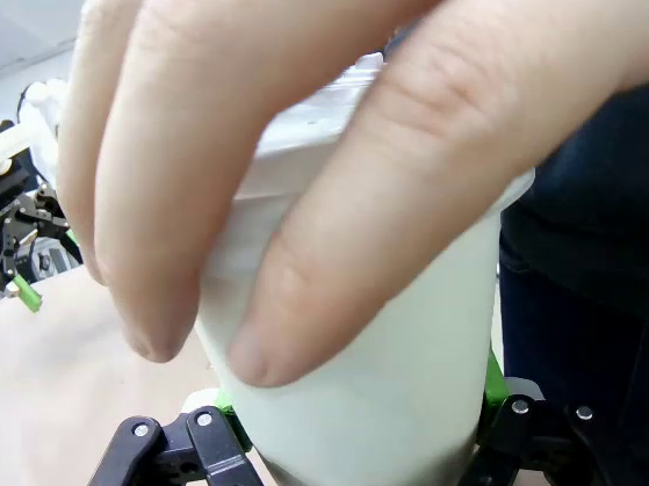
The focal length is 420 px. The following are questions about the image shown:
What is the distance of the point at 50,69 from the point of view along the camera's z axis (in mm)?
4890

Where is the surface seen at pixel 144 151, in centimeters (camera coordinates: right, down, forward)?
(-2.4, -1.2, 5.2)

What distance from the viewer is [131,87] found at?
0.051 meters

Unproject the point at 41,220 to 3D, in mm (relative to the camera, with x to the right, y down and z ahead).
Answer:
(-316, -24, 397)

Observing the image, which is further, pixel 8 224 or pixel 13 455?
pixel 8 224

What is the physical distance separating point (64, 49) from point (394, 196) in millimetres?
6805

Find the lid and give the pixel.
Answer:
(354, 86)

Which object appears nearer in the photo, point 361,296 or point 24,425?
point 361,296

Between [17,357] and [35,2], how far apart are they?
13.345 feet

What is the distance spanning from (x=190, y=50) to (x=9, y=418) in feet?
1.541

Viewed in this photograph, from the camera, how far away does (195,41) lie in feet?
0.154

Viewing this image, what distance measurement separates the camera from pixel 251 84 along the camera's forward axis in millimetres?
50

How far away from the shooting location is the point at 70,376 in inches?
15.30

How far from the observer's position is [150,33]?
0.050 m

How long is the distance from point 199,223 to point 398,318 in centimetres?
4.0

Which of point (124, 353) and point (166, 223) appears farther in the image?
point (124, 353)

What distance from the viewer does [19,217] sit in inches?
14.41

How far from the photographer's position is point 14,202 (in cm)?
35.7
